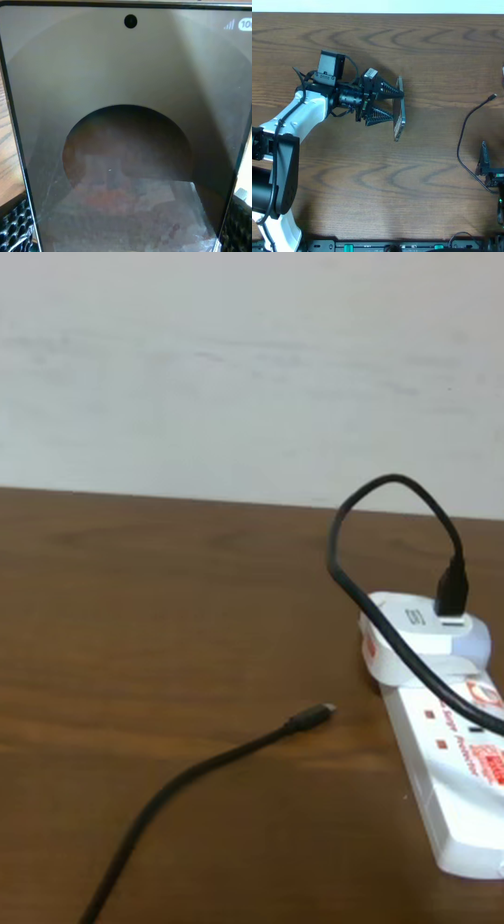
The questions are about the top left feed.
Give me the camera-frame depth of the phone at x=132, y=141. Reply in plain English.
In camera coordinates, the phone at x=132, y=141 has a depth of 7.8 centimetres.
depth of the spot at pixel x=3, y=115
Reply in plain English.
The estimated depth of the spot at pixel x=3, y=115 from the camera is 26.1 centimetres.
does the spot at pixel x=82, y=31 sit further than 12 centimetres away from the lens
No
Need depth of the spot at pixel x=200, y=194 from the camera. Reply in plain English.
Along the camera's viewing axis, the spot at pixel x=200, y=194 is 8.4 centimetres out.
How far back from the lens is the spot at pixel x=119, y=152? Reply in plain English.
In camera coordinates, the spot at pixel x=119, y=152 has a depth of 8.0 centimetres.
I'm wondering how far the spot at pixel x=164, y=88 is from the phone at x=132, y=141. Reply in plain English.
Between the phone at x=132, y=141 and the spot at pixel x=164, y=88, the distance is 2.1 centimetres.
